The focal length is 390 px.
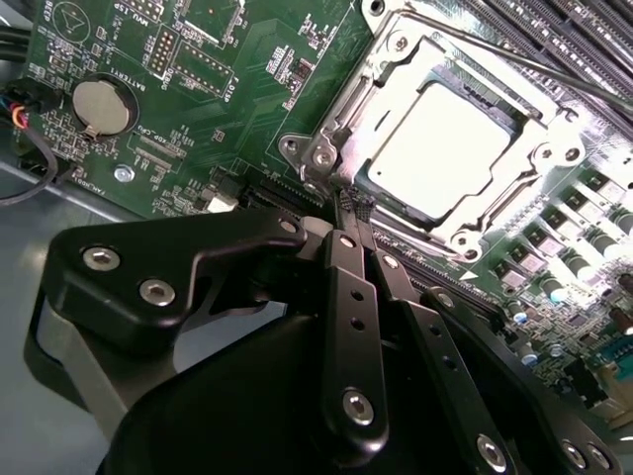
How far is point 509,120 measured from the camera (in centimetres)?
14.2

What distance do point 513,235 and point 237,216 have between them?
12.6cm

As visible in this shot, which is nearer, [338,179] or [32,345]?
[32,345]

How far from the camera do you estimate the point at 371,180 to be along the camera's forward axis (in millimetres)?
151

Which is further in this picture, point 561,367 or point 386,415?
point 561,367

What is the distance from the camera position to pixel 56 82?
0.466ft

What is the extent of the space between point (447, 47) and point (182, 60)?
0.299 feet

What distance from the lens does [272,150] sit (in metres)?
0.154

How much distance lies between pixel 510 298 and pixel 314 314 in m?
0.135

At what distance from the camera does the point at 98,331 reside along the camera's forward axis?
70 mm

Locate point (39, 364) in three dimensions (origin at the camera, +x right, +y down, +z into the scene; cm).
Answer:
(-5.6, 2.6, 7.9)

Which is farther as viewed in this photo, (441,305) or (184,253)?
(441,305)

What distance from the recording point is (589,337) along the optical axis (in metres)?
0.202

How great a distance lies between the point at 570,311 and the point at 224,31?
0.660 feet

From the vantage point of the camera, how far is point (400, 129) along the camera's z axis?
14.1 centimetres

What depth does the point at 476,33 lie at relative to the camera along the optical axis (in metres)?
0.129

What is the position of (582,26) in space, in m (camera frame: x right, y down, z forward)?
(0.087, -0.068, 0.126)

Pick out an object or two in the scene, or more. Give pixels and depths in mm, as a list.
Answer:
- seated cpu (445, 142): 143 mm
- cpu cover (396, 74): 131 mm
